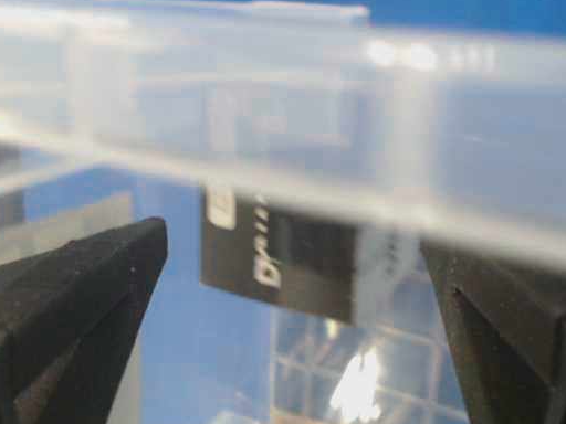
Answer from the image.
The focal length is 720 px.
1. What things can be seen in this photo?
A clear plastic edge, a black package with pale lettering, some clear plastic packaging, a blue surface, and two dark gripper fingers are in view.
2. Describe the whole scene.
This is a blurry close-up with dark gripper fingers at the left and right edges. A translucent plastic band crosses the upper part of the view, with a black, lettered package partly behind it. The background is mostly blue, and bright light reflects off clear plastic near the bottom.
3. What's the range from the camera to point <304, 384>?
About 9.9 inches.
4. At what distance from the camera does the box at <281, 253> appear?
About 7.1 inches from the camera.
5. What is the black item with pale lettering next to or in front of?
It is in front of a blue background, just above some shiny clear plastic with a grid of lines.
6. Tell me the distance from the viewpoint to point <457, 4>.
Looks like 7.8 inches.
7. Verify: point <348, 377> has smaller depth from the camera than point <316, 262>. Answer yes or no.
no
